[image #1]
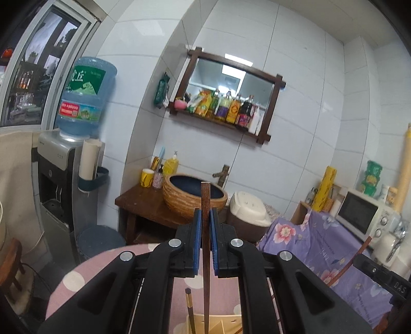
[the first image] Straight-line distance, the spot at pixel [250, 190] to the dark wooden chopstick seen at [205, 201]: 112.3 cm.
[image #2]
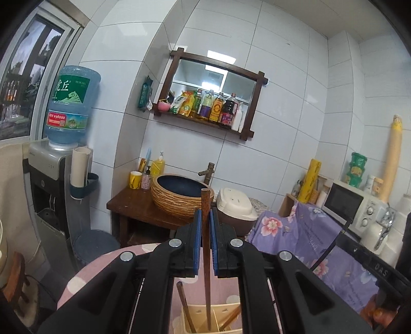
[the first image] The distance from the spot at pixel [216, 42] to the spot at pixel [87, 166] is 124.7 cm.
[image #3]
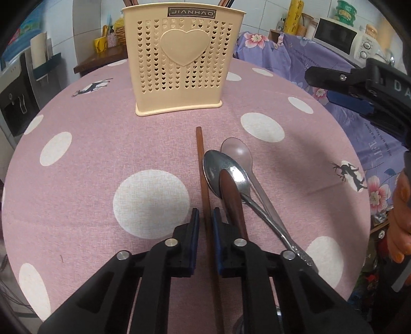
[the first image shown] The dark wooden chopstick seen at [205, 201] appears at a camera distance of 11.6 cm.
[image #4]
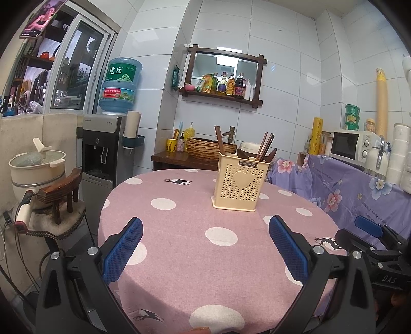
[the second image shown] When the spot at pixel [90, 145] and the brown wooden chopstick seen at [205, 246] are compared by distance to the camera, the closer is the brown wooden chopstick seen at [205, 246].
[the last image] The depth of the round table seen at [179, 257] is 24.0 cm.
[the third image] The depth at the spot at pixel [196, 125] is 19.7 cm.
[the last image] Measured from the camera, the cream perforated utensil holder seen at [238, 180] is 42.6 cm away.
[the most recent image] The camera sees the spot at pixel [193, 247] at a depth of 27.3 cm.
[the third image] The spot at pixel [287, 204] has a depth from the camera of 14.5 cm.
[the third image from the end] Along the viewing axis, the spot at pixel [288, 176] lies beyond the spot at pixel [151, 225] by 23.4 cm.
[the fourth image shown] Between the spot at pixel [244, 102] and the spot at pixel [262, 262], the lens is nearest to the spot at pixel [262, 262].
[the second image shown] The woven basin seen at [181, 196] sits 76.7 cm from the camera.
